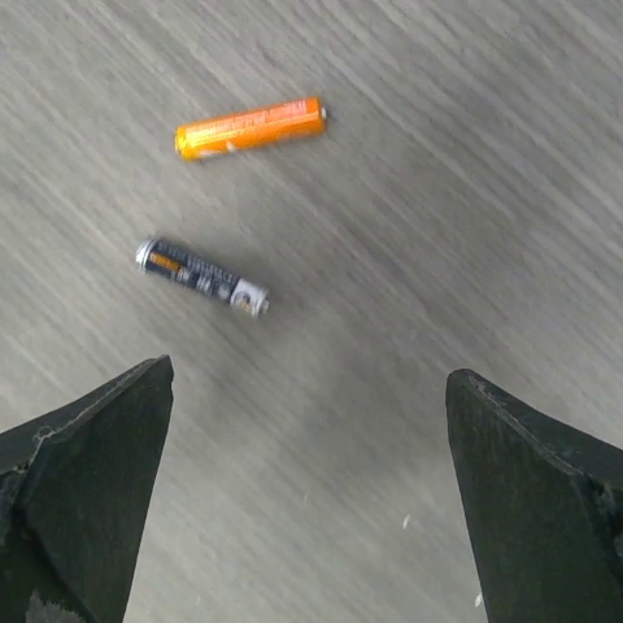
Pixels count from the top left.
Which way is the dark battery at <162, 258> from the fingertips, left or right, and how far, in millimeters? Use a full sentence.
I need to move sideways to line up with the dark battery at <162, 258>, and the move is 43 millimeters left.
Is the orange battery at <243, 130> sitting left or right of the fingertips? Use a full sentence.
To line up with the orange battery at <243, 130>, the gripper must shift left.
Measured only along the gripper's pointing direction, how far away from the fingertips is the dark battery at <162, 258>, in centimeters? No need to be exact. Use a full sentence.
Only counting the approach direction, the dark battery at <162, 258> is forward of the fingertip plane by 4 centimeters.
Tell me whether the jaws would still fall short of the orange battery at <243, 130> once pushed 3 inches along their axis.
no
